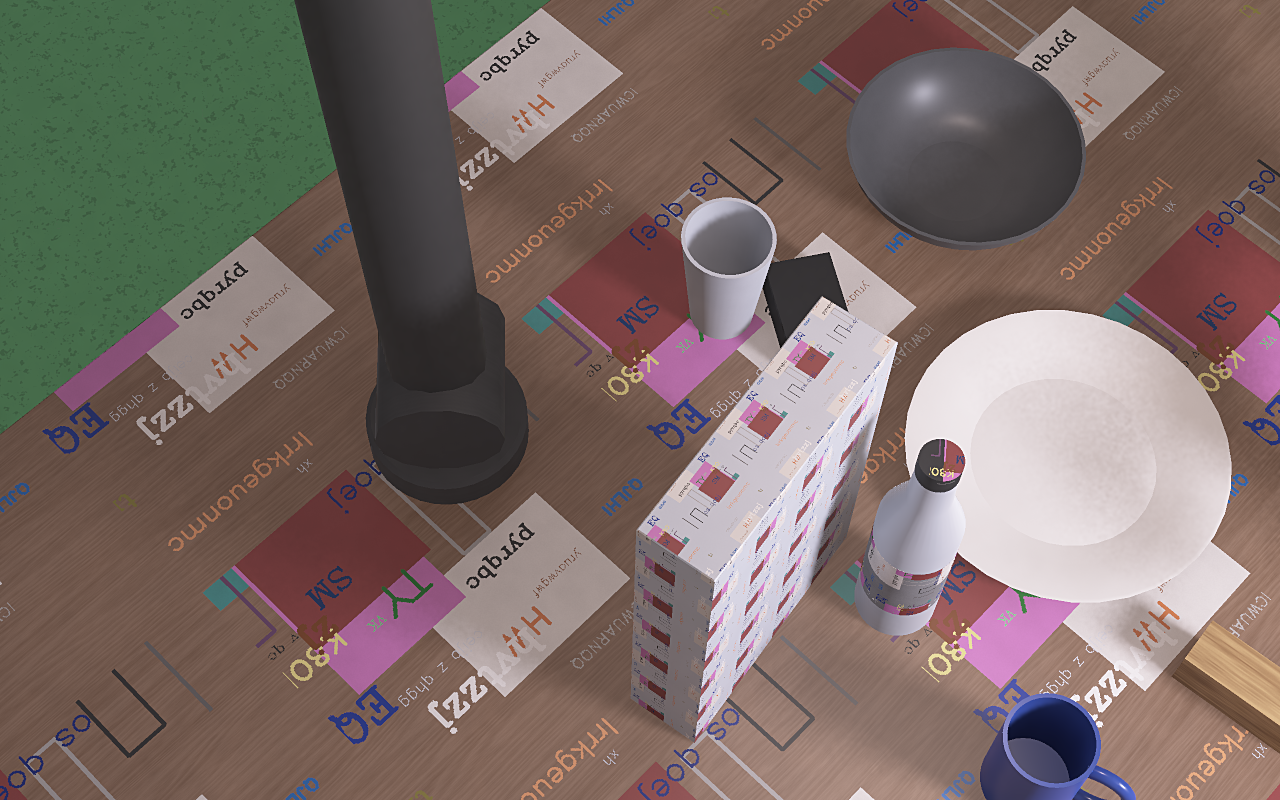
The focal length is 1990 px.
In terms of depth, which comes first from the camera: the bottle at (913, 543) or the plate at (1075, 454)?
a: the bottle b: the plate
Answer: a
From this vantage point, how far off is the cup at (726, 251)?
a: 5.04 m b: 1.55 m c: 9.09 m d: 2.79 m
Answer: b
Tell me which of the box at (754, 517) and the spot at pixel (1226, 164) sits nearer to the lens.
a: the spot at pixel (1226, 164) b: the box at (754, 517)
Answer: b
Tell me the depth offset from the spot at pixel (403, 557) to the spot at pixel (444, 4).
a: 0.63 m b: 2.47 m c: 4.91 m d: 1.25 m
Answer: d
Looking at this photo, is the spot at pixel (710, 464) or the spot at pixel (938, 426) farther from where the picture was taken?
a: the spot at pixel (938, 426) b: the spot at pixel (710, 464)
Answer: a
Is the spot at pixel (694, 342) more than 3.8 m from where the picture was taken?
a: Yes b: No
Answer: b
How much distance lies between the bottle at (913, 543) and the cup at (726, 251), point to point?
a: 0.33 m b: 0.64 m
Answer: a
